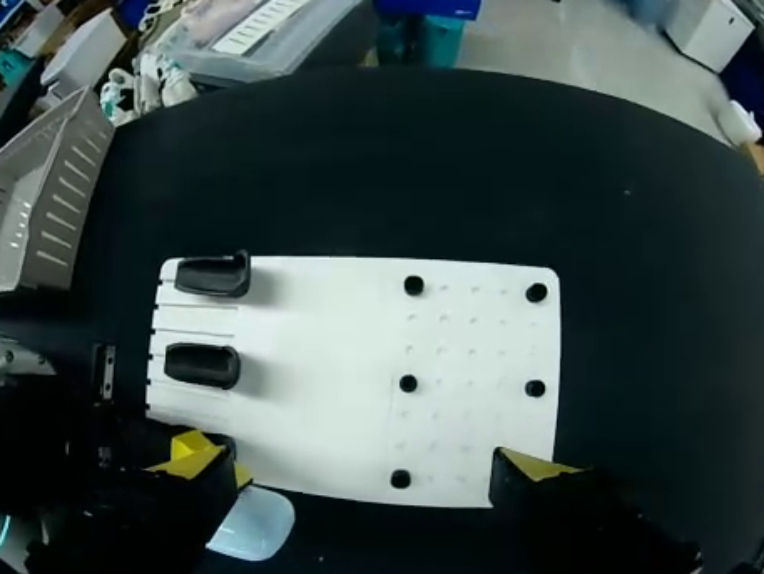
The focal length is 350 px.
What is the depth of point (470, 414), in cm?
20.6
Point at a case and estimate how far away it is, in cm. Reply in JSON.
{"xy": [253, 527], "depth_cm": 12.3}
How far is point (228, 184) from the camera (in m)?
0.266
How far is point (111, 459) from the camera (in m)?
0.155
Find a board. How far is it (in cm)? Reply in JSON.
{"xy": [465, 338], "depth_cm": 21.3}
